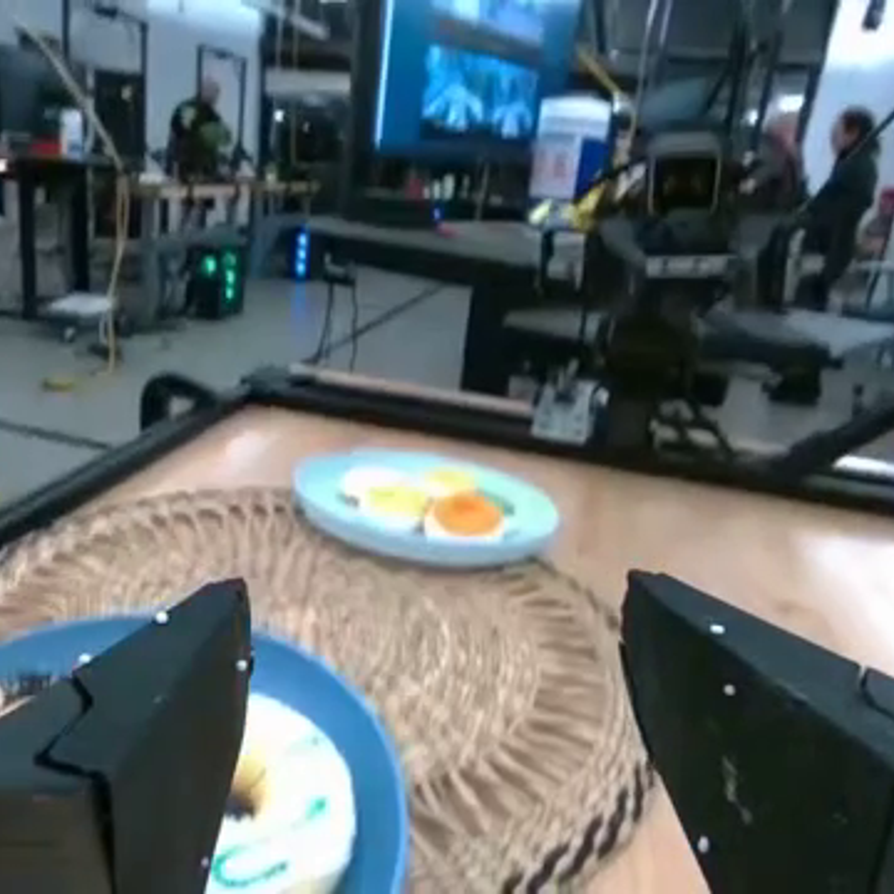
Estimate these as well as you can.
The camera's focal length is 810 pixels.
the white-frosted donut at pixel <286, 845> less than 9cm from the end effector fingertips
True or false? False
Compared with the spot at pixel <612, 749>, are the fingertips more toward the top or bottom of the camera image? Top
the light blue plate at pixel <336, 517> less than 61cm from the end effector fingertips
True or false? True
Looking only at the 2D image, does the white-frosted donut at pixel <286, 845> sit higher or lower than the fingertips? Lower
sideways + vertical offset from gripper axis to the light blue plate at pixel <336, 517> Left 2.4cm, down 15.7cm
